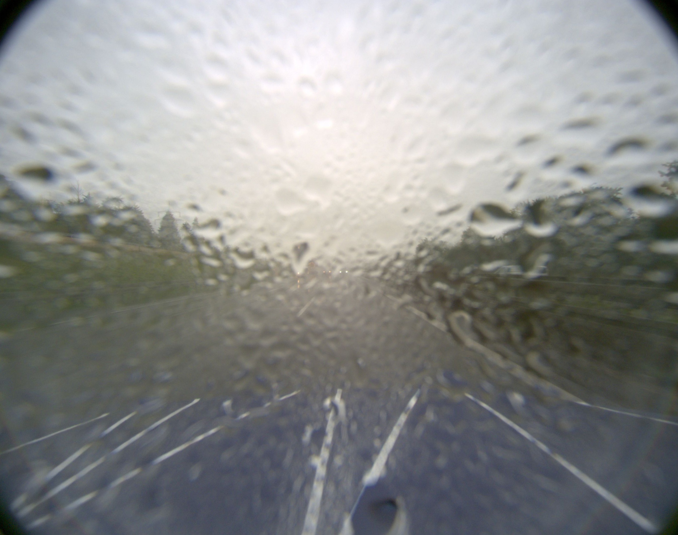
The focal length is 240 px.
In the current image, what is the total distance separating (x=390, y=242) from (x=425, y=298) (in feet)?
30.7

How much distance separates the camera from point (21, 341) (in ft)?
19.3

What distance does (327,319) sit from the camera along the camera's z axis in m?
7.40

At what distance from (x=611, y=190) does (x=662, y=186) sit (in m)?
6.92

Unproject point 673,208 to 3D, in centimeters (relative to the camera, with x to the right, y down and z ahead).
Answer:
(2977, -550, 2125)

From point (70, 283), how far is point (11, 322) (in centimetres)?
682

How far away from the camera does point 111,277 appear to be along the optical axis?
16.5m

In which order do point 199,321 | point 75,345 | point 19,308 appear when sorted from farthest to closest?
point 19,308, point 199,321, point 75,345

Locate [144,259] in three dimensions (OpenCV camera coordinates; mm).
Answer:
(-19061, -1052, 23189)

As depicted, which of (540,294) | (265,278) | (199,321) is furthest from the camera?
(265,278)

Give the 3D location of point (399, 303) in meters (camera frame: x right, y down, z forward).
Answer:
(2.65, 1.51, 10.71)

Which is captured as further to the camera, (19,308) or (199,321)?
(19,308)

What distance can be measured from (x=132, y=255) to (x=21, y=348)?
21.8 m

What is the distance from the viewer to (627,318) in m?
6.39

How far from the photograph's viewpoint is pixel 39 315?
9384 mm

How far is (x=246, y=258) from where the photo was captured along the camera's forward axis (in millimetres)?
51349

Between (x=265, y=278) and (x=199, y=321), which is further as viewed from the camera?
(x=265, y=278)

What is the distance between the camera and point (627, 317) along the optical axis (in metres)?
6.38

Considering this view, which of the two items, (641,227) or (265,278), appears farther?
(265,278)

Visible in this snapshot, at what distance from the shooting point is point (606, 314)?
5.77 meters

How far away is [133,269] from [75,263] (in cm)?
347

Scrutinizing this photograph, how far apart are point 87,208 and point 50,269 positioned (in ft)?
294

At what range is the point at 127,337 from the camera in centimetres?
587
